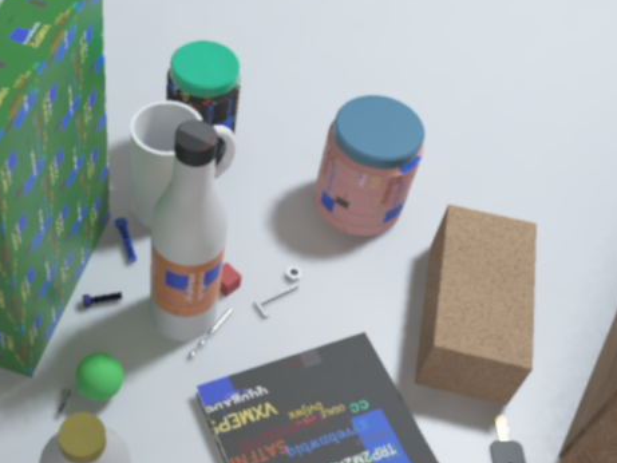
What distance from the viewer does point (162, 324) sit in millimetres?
791

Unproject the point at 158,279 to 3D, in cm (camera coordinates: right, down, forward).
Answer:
(-12.1, 3.9, 74.3)

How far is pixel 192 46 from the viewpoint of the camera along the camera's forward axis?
85.4 cm

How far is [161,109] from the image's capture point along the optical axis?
831 millimetres

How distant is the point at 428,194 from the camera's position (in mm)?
950

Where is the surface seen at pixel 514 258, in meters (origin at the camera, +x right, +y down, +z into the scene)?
(0.177, 0.024, 0.831)

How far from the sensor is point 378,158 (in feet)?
2.681

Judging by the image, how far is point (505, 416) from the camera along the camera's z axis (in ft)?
2.655

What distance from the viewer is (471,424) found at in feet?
2.622

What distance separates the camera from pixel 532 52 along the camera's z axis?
1.105 meters

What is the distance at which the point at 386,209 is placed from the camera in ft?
2.860
